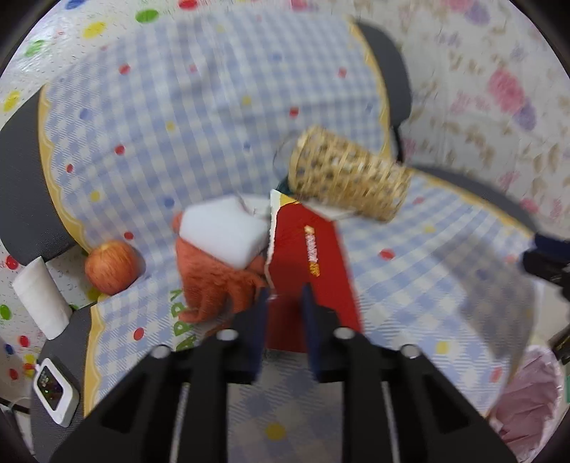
Measured from the camera, the farther of pixel (249,201) and pixel (355,350) is pixel (249,201).
The range offset of pixel (244,191) beyond pixel (248,89) is 7 centimetres.
Pixel (348,380) sits 6 centimetres from the camera.
Seen from the camera, of pixel (243,181) and pixel (112,291) the further one is pixel (243,181).
